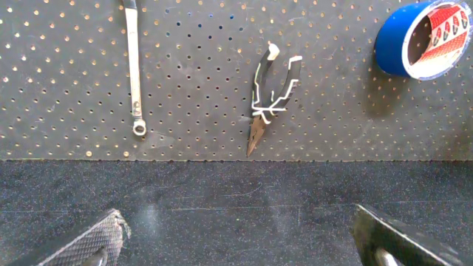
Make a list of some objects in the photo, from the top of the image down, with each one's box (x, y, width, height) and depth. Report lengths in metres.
- metal wrench: [123, 0, 23, 136]; 0.337 m
- blue tape roll: [375, 0, 98, 80]; 0.302 m
- black needle-nose pliers: [247, 44, 55, 113]; 0.350 m

